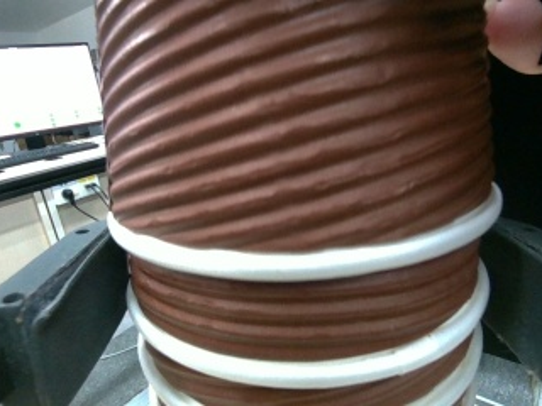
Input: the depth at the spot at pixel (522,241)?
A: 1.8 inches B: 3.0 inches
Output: B
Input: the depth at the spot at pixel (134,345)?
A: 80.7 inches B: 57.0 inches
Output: B
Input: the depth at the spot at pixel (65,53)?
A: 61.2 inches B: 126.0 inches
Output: A
